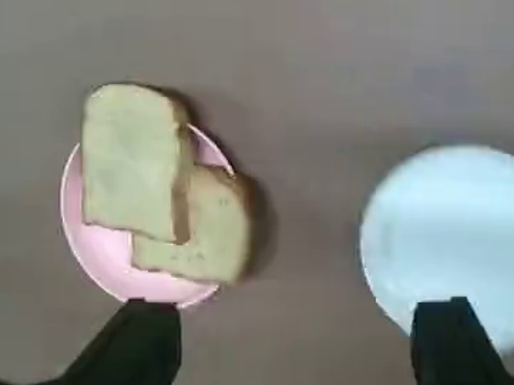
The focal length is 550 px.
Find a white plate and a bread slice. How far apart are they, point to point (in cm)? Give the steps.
White plate: pixel (464, 220), depth: about 47.5 cm
Bread slice: pixel (135, 139), depth: about 50.8 cm
Difference across the image: about 30.4 cm
Depth difference = 50.8 - 47.5 = 3.3 cm
Distance = sqrt(difference across the image^2 + depth difference^2) = sqrt(30.4^2 + 3.3^2) = 30.6 cm
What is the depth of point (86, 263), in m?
0.558
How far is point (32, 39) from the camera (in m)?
0.574
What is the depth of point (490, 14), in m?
0.471
